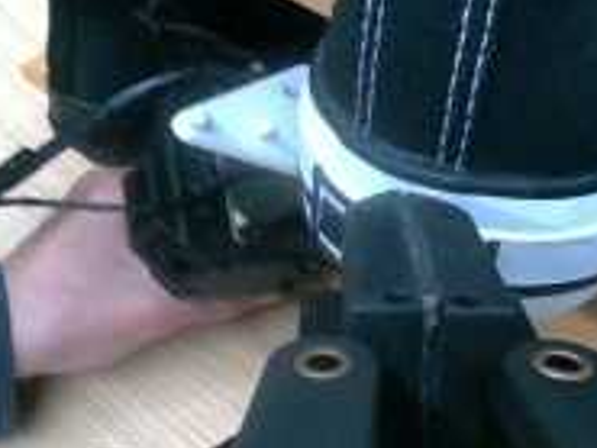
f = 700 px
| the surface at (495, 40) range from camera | 5 in |
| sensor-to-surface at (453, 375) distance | 3 in |
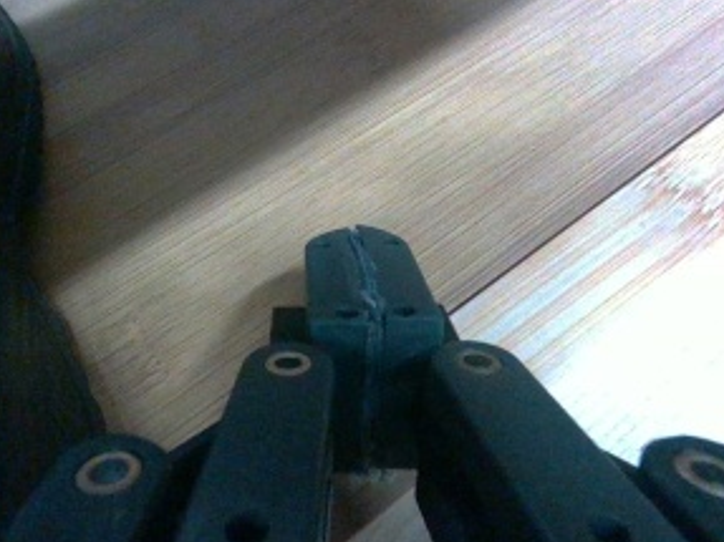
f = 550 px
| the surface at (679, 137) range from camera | 5 in |
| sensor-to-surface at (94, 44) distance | 6 in |
